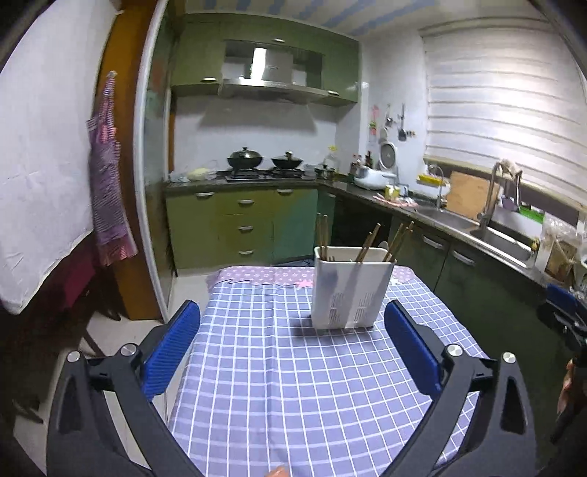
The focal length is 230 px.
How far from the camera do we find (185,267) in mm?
1808

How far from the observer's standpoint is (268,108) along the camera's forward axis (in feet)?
6.584

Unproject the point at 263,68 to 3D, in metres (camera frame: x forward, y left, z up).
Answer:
(1.589, 0.250, 1.546)

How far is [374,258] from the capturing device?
0.426m

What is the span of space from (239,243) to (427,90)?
2.071 m

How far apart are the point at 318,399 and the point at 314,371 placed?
0.057m

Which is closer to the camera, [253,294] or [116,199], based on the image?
[253,294]

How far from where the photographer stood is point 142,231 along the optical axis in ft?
3.358

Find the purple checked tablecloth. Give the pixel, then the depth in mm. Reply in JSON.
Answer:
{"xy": [294, 385], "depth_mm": 303}

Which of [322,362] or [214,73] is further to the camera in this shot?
[214,73]

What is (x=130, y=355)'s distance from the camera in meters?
0.060

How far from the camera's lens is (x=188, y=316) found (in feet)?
0.315

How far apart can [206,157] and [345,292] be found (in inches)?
80.27

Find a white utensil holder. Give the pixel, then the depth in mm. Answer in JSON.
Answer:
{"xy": [350, 288], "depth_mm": 386}

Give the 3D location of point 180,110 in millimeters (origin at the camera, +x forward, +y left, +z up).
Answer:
(1718, 1064, 1247)

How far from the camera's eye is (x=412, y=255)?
3.443ft

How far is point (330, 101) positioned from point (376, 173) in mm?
1026

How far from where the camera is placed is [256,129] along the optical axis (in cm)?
204.9

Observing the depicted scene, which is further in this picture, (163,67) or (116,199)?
(163,67)
